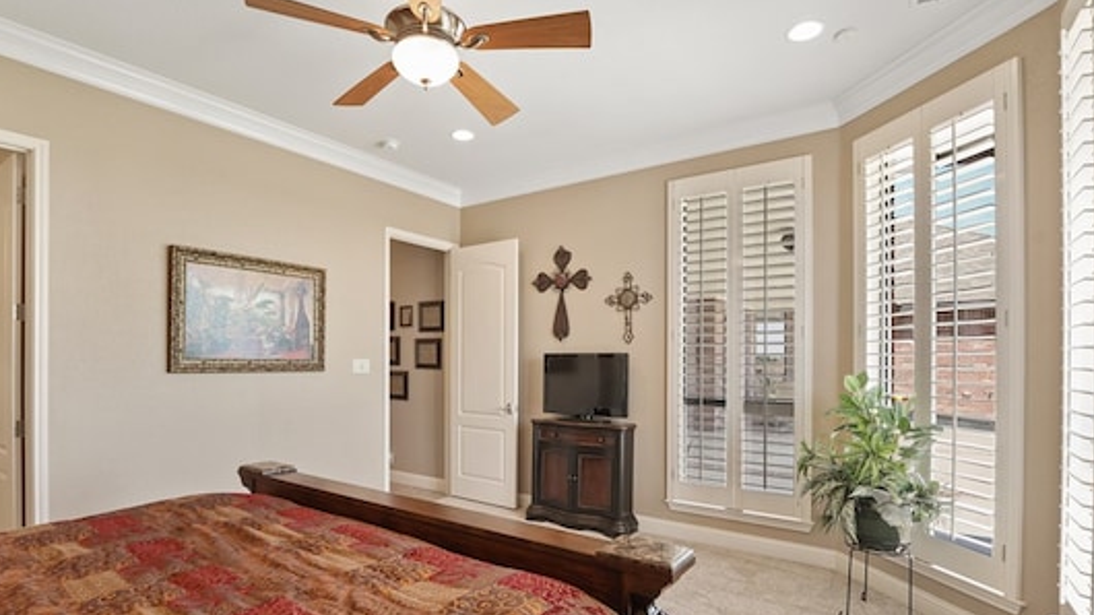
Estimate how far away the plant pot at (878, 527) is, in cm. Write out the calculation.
Opposite edges: (872, 499), (872, 551)
Actual size ≈ 25.3 cm
Apparent size = 551 - 499 = 52 px
Focal length ≈ 550 px
Depth = focal length * actual size / apparent size = 550 * 25.3 / 52 = 267.6 cm
